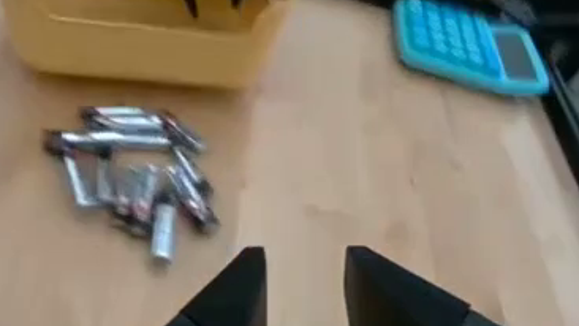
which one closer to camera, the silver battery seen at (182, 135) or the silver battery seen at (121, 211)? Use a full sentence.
Comparing how far the silver battery seen at (182, 135) and the silver battery seen at (121, 211) are from the camera, the nearer is the silver battery seen at (121, 211).
